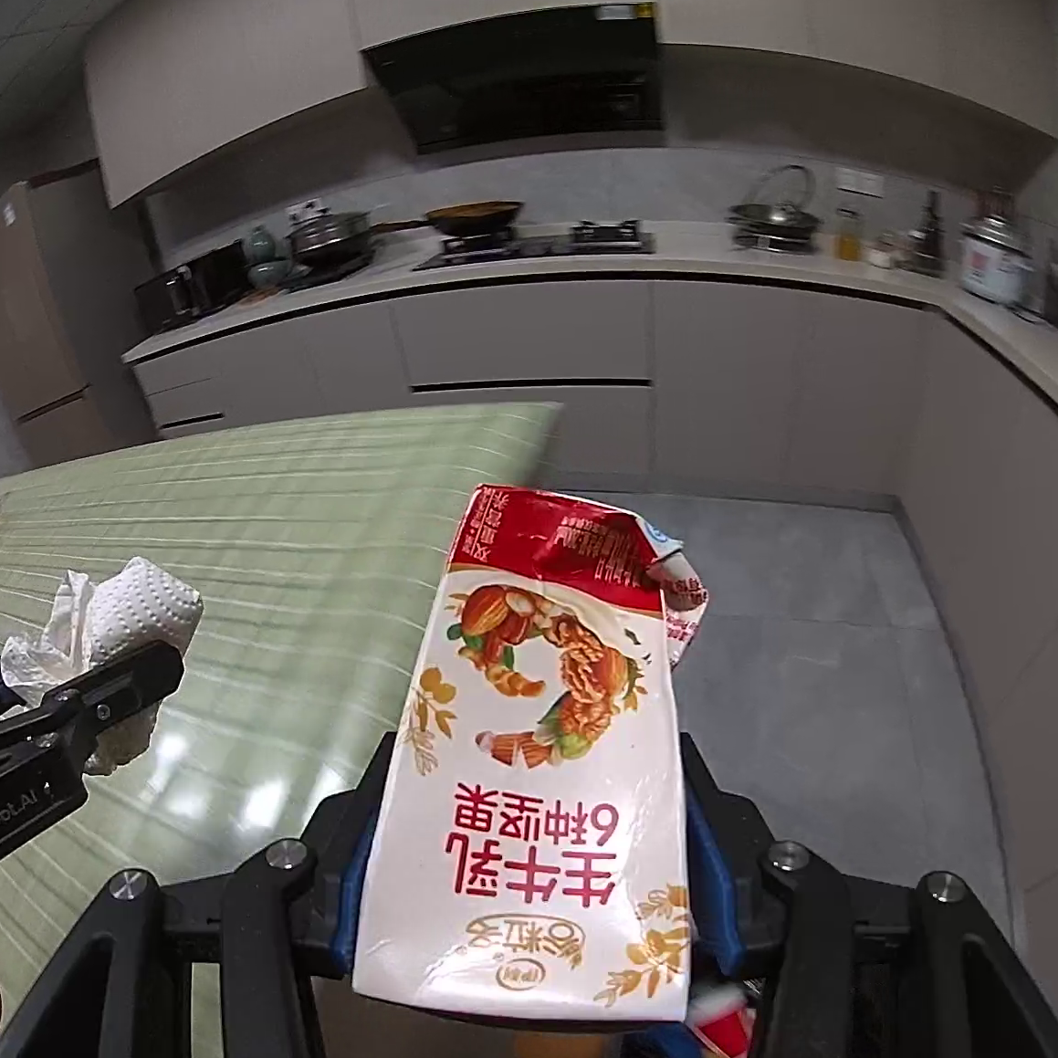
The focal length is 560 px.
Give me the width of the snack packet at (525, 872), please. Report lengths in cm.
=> 5.1 centimetres.
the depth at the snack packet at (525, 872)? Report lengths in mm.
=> 81 millimetres.
